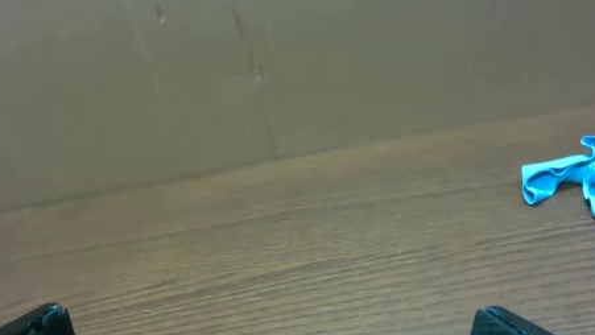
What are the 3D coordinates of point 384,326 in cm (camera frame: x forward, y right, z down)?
(32.2, 6.4, 11.9)

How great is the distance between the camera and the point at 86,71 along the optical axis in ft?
1.95

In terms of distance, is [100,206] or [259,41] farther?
[100,206]

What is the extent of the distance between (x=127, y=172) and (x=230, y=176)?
0.576ft

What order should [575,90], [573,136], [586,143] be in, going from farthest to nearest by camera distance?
[575,90] > [573,136] > [586,143]

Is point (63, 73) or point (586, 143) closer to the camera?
point (586, 143)

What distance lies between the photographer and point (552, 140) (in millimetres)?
511

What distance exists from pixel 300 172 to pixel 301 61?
149mm

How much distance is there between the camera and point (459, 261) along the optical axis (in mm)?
365

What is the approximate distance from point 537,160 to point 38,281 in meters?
0.59

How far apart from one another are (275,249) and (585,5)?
1.517 feet

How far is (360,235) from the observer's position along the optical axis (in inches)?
16.87

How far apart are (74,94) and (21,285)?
0.28 metres

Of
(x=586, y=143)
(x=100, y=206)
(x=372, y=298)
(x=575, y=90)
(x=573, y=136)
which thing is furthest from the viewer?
(x=100, y=206)

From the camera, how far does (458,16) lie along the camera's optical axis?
0.54 meters

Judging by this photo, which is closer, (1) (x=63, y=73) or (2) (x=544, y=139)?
(2) (x=544, y=139)

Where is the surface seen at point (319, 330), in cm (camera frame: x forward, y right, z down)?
(33.1, 1.7, 12.6)

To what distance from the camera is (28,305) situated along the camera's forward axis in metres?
0.45

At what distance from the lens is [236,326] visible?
35.5cm

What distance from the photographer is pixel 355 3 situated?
0.54m

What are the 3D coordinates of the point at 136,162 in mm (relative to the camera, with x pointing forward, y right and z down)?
(659, -254, -7)

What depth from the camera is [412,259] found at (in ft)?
1.25

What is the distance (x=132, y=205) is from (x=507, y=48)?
21.69 inches
